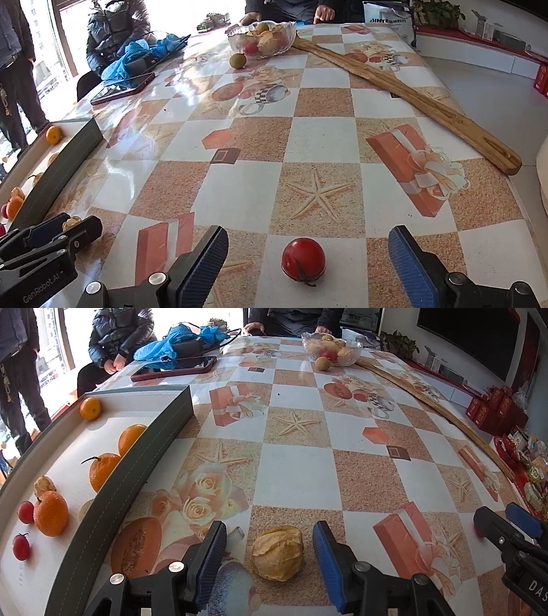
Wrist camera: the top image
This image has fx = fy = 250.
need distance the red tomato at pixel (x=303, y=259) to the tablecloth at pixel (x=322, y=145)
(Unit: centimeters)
About 11 cm apart.

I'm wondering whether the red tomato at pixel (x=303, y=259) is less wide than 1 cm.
No.

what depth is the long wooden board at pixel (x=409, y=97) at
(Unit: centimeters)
Approximately 25 cm.

